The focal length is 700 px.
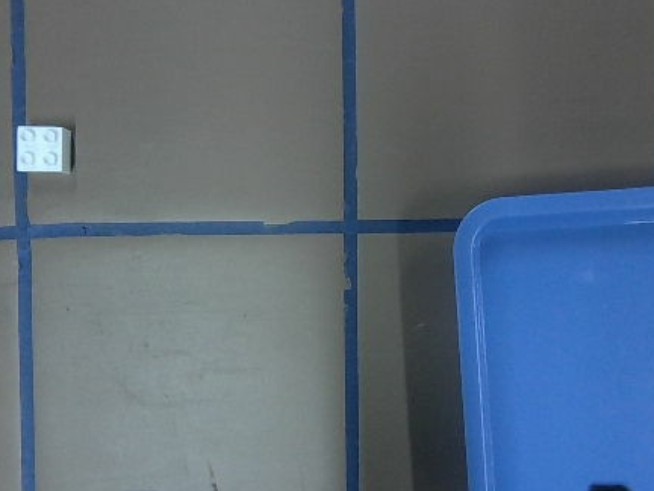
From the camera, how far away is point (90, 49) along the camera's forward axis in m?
0.514

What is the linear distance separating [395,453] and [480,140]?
0.242m

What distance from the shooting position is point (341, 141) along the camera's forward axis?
52.1 centimetres

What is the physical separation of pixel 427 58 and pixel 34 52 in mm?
290

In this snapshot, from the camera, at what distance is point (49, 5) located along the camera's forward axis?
51.3cm

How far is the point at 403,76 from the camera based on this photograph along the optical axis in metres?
0.521

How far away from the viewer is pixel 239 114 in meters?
0.518

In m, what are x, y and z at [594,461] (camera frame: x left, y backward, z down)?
(-0.200, -0.528, 0.162)

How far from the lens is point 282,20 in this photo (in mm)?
518

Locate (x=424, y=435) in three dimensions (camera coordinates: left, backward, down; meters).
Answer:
(-0.073, -0.525, 0.142)

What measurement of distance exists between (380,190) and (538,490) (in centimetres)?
25.3

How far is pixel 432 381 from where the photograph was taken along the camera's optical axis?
0.524 meters

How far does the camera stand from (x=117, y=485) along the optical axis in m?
0.519

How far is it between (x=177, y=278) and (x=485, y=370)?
0.235m

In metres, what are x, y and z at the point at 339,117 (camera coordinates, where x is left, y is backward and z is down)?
(-0.009, -0.520, -0.095)

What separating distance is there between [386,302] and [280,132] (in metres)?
0.148

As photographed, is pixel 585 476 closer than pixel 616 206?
No

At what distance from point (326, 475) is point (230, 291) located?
15.5cm

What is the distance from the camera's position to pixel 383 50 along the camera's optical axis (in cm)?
52.0

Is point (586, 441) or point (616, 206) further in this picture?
point (586, 441)
